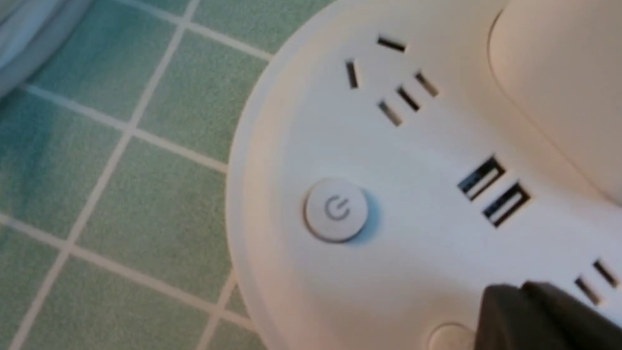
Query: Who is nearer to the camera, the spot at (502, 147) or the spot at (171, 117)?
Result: The spot at (502, 147)
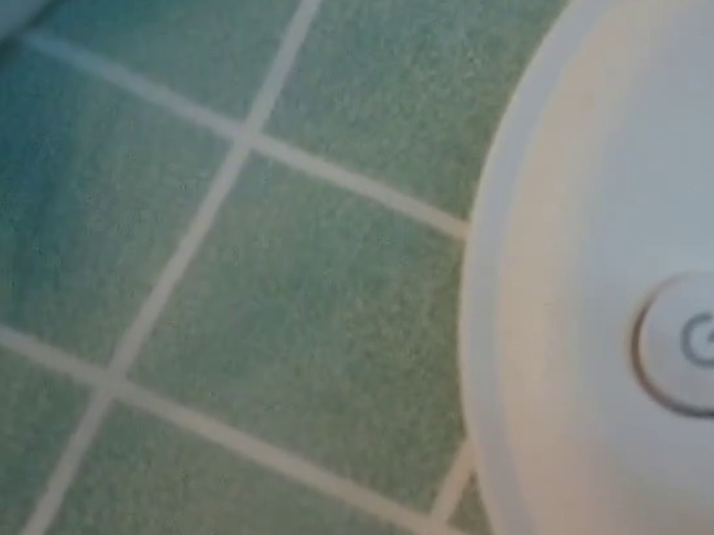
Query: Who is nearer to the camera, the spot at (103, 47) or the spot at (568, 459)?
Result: The spot at (568, 459)
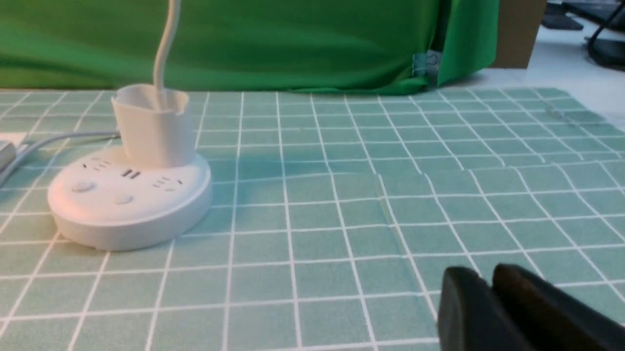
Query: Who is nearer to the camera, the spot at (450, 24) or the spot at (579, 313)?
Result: The spot at (579, 313)
